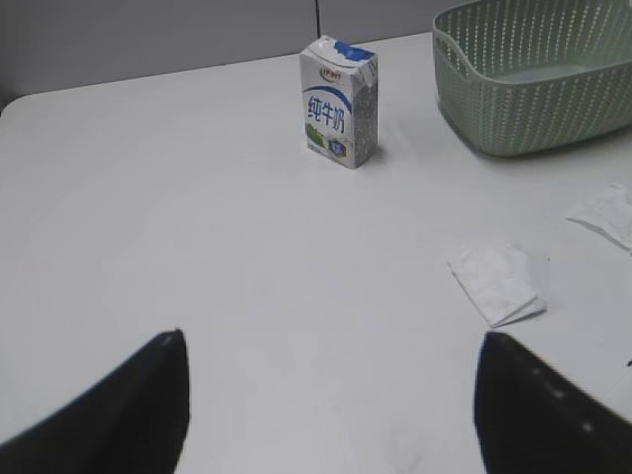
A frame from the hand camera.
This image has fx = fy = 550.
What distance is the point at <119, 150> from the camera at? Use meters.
Roughly 0.598 m

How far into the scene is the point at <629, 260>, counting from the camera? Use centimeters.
Roughly 43.7 cm

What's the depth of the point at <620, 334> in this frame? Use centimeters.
Roughly 39.4 cm

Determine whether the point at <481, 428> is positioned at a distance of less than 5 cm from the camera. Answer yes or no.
No

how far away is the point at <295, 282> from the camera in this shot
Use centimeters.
Roughly 45.1 cm

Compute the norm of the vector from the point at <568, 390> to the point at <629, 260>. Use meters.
Roughly 0.401 m

